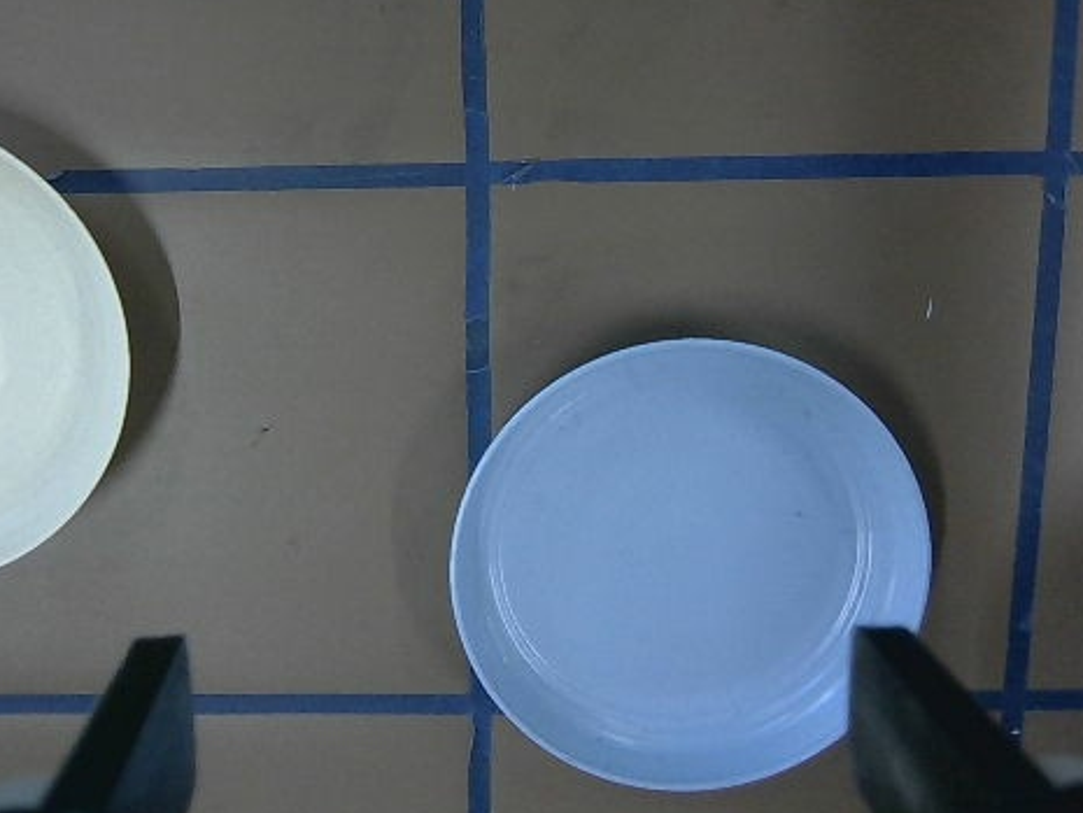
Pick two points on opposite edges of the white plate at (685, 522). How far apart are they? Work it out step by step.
Physical size: about 20.3 cm
Edges: (552, 753), (818, 370)
Apparent size = sqrt((818 - 552)^2 + (753 - 370)^2) = 466 px
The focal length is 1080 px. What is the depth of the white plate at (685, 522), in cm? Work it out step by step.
Distance from the camera = focal length * physical size / apparent size = 1080 * 20.3 / 466 = 47.0 cm
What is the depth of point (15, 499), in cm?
47.4
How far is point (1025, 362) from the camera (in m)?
0.46
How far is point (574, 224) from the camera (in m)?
0.46
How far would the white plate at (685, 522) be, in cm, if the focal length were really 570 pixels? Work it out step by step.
Distance from the camera = focal length * physical size / apparent size = 570 * 20.3 / 466 = 24.8 cm
